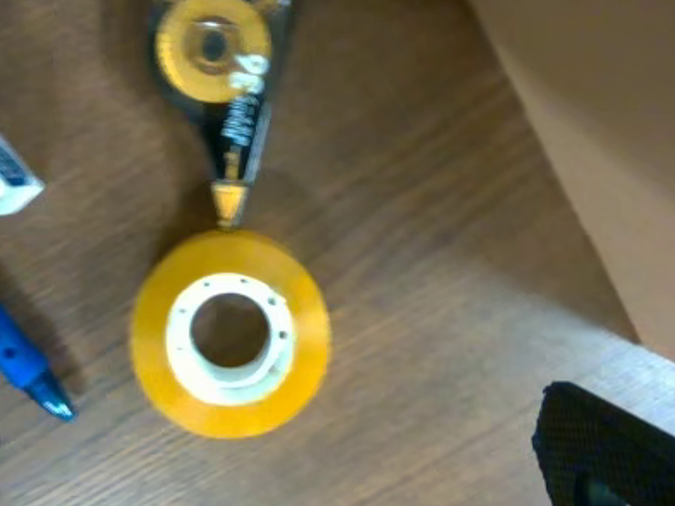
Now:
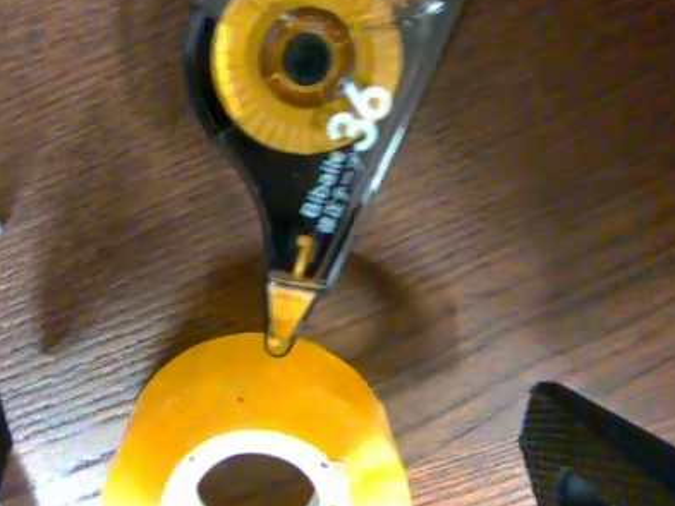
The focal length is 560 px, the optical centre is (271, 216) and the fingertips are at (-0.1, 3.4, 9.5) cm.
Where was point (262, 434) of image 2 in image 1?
[226, 276]
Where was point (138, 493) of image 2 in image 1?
[152, 329]
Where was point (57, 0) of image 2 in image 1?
[60, 39]
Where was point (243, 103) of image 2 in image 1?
[181, 78]
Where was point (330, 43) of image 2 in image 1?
[225, 35]
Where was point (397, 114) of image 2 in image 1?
[273, 70]
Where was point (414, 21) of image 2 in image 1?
[273, 16]
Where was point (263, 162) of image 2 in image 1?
[198, 110]
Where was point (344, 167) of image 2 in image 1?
[246, 104]
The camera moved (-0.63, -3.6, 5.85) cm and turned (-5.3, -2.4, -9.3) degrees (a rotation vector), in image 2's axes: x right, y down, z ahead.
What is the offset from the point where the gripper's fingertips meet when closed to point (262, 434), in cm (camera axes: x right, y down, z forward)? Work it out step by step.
In image 1: (226, 276)
Lens distortion: small
With the camera's turn undone = (226, 276) rotated by (5.3, 2.4, 9.3) degrees = (245, 218)
Parallax in y = 218 - 434 = -216 px
Pixels from centre = 218 - 216 = 2 px
Depth = (focal length * move down - pixels from centre * move ahead) / parallax = (560 * (-3.6) - 2 * 5.85) / (-216) = (-2016 - 11.7) / (-216) = -2027.7 / (-216) = 9.4 cm
Right of the camera = (x - centre x) * depth / focal length = (262 - 271) * 9.4 / 560 = -0.2 cm
Down from the camera = (y - centre y) * depth / focal length = (434 - 216) * 9.4 / 560 = 3.7 cm
Offset = (right, down, depth) - fingertips = (-0.2, 3.7, 9.4) - (-0.1, 3.4, 9.5) = (-0.1, 0.3, -0.1) cm
If I closed now, would that point be between the fingertips? yes
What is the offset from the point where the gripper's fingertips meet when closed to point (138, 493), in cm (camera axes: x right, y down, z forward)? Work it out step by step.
In image 1: (152, 329)
Lens distortion: small
With the camera's turn undone = (152, 329) rotated by (5.3, 2.4, 9.3) degrees = (165, 257)
Parallax in y = 257 - 493 = -236 px
Pixels from centre = 257 - 216 = 41 px
Depth = (focal length * move down - pixels from centre * move ahead) / parallax = (560 * (-3.6) - 41 * 5.85) / (-236) = (-2016 - 239.85) / (-236) = -2255.85 / (-236) = 9.6 cm
Right of the camera = (x - centre x) * depth / focal length = (138 - 271) * 9.6 / 560 = -2.3 cm
Down from the camera = (y - centre y) * depth / focal length = (493 - 216) * 9.6 / 560 = 4.7 cm
Offset = (right, down, depth) - fingertips = (-2.3, 4.7, 9.6) - (-0.1, 3.4, 9.5) = (-2.2, 1.3, 0.1) cm
If I closed now, would that point be between the fingertips? maybe
